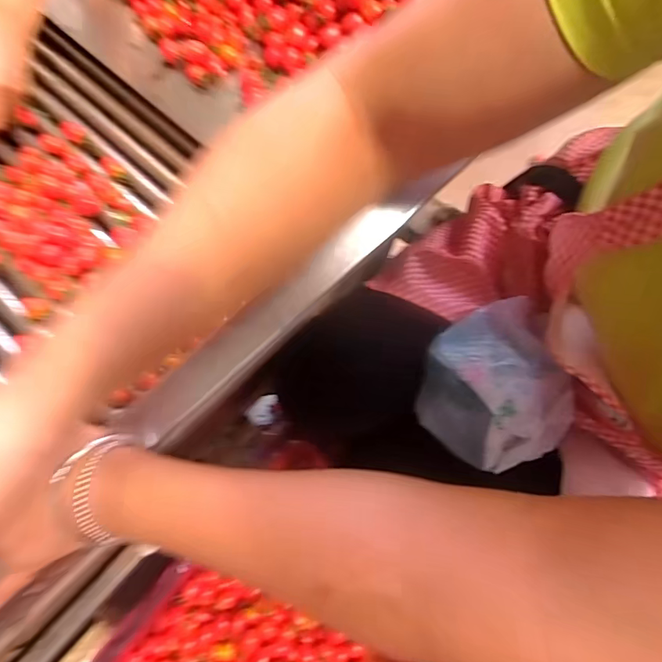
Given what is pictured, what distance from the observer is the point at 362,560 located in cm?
19.9

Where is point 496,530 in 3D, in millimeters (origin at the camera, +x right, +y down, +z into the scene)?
(75, 91, 200)

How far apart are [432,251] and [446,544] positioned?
11.38 inches

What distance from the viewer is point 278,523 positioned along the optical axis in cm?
22.1

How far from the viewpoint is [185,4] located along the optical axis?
1.872 feet

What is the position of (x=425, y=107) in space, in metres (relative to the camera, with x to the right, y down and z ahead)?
(0.047, -0.112, 0.222)

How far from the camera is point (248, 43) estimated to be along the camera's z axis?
567 millimetres

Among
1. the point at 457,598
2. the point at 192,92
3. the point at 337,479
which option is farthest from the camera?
the point at 192,92

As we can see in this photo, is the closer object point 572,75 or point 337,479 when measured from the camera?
point 572,75

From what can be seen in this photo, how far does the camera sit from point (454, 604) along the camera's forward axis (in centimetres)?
18.2

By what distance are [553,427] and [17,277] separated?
1.909ft

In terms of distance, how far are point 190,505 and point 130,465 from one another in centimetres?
5.4

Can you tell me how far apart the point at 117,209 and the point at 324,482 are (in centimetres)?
47.5

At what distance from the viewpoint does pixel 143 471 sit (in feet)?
0.840

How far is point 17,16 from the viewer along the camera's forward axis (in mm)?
542

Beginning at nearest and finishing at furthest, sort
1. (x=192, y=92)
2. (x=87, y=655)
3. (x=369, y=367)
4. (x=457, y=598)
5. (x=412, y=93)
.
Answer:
(x=457, y=598) < (x=412, y=93) < (x=369, y=367) < (x=192, y=92) < (x=87, y=655)

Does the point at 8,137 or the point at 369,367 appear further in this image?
the point at 8,137

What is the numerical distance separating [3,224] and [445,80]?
1.775ft

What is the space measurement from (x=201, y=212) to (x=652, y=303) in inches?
10.00

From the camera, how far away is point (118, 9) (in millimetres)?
610

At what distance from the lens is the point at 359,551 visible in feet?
0.661

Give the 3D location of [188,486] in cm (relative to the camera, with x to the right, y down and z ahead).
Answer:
(-7.9, 8.6, 24.2)

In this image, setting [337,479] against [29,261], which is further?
[29,261]
